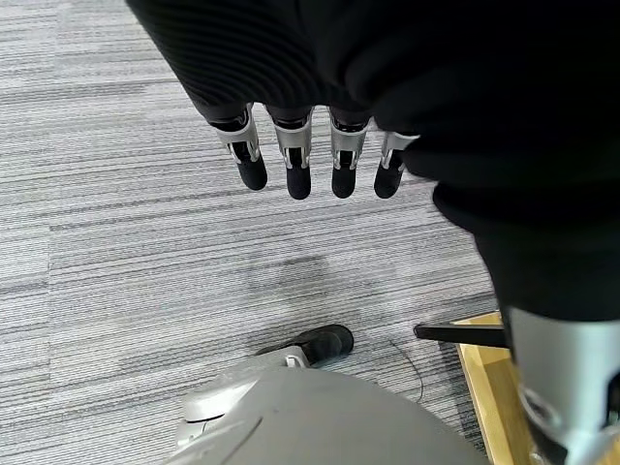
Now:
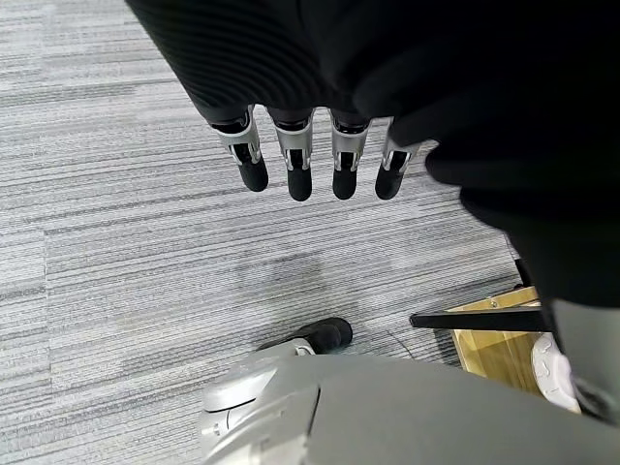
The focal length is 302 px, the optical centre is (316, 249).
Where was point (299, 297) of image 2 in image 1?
[301, 302]
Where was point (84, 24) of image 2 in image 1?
[98, 23]
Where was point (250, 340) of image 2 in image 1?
[249, 344]
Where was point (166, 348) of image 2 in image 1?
[164, 348]
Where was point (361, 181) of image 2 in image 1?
[369, 186]
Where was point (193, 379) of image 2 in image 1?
[190, 381]
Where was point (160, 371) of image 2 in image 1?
[157, 371]
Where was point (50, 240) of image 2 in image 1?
[55, 236]
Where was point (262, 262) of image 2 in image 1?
[264, 264]
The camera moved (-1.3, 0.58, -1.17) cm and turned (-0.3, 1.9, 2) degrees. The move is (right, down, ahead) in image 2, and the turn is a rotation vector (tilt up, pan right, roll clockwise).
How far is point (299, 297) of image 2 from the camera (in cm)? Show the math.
Match in image 1: (301, 302)
Lens distortion: small
Without the rotation = (301, 302) rotated by (0.3, -1.9, -2) degrees = (293, 301)
Disparity in x = 293 - 299 = -6 px, too small to triangulate
Estimated depth ≈ 60.8 cm
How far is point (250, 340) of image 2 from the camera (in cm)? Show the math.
Match in image 1: (249, 344)
Lens distortion: small
Without the rotation = (249, 344) rotated by (0.3, -1.9, -2) degrees = (242, 345)
Disparity in x = 242 - 250 = -8 px, too small to triangulate
Estimated depth ≈ 57.2 cm
